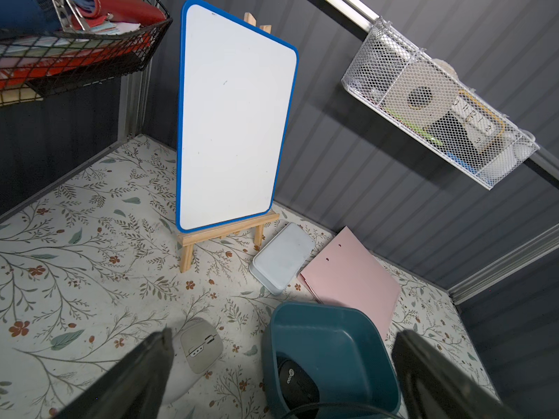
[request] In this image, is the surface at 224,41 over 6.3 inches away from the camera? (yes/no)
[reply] yes
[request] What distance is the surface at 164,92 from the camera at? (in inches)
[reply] Looks like 23.6 inches.
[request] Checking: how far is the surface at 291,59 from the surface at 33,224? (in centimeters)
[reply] Roughly 48.7 centimeters.
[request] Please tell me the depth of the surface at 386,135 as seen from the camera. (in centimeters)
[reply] 60.0 centimeters, roughly.
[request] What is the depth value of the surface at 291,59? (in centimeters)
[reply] It's 40.4 centimeters away.
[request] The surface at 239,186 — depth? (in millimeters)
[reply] 436 millimeters or so.
